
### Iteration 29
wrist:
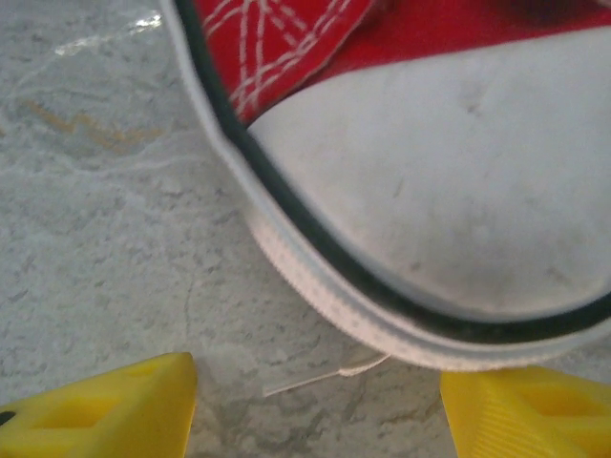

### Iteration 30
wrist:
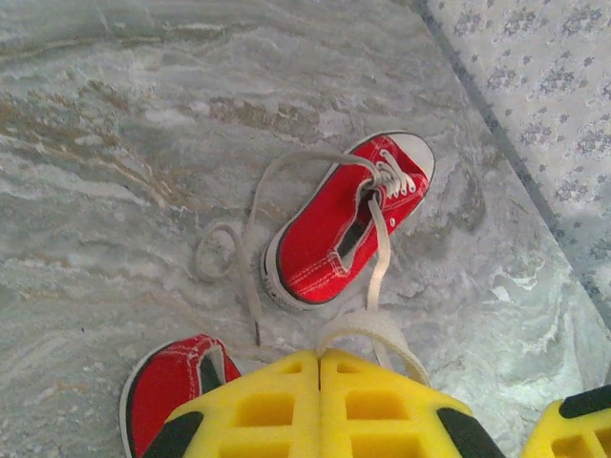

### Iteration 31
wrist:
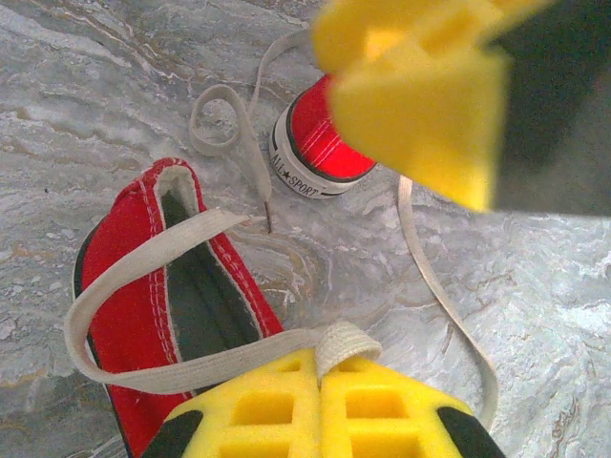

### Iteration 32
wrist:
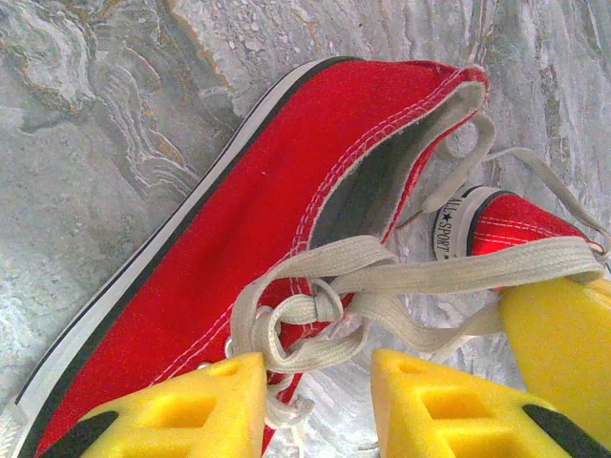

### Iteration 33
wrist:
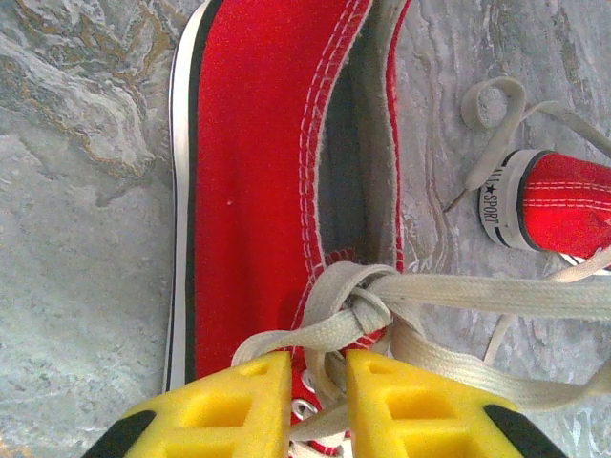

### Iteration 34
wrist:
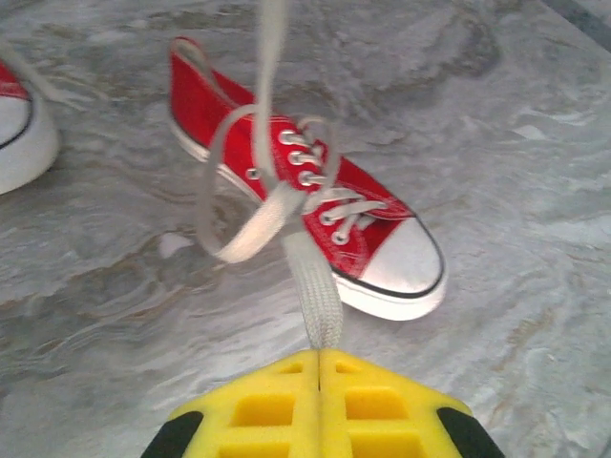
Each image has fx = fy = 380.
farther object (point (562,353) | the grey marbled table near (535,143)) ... The grey marbled table near (535,143).
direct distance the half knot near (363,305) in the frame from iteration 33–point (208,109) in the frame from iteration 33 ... 2.9 inches.
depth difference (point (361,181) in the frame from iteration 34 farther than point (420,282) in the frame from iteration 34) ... 1.6 inches.
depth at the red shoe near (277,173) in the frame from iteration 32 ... 4.9 inches.
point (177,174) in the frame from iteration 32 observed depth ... 5.7 inches.
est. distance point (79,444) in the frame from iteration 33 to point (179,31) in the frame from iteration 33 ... 5.5 inches.
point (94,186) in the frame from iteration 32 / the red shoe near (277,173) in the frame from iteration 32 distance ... 2.5 inches.
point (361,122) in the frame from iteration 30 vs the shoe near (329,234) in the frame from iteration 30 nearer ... The shoe near (329,234) in the frame from iteration 30.
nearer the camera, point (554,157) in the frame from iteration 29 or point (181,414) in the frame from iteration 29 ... Point (554,157) in the frame from iteration 29.
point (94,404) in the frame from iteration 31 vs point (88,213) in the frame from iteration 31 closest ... Point (94,404) in the frame from iteration 31.
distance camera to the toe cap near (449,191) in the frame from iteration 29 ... 2.1 inches.
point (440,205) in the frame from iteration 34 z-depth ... 12.7 inches.
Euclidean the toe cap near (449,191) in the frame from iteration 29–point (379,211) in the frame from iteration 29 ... 0.4 inches.
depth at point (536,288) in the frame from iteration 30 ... 20.2 inches.
